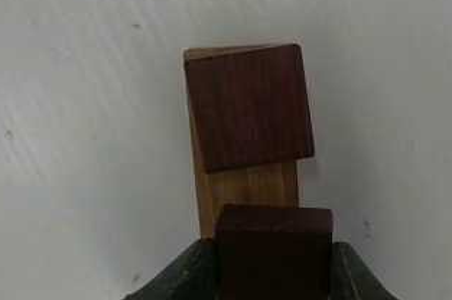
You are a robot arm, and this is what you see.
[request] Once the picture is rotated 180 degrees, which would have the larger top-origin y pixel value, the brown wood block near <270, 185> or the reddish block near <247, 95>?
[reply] The reddish block.
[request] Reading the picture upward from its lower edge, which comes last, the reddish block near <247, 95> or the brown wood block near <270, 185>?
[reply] The reddish block.
